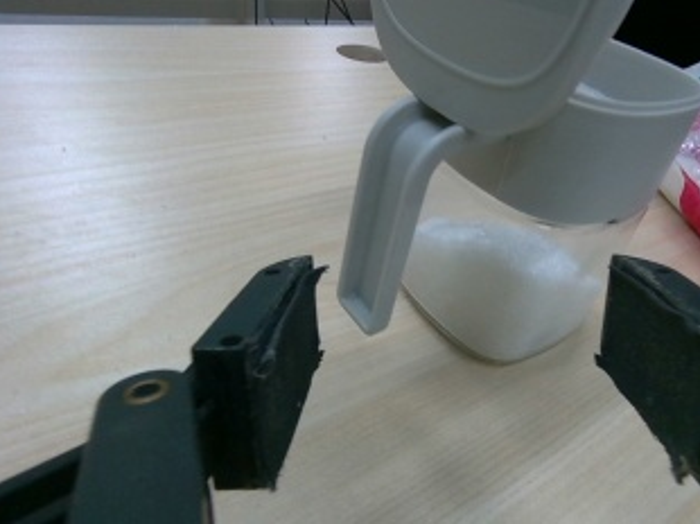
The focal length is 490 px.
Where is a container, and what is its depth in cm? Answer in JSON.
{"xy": [531, 287], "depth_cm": 16.4}
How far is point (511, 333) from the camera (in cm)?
17.6
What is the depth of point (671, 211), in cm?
31.3
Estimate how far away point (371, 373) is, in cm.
17.3
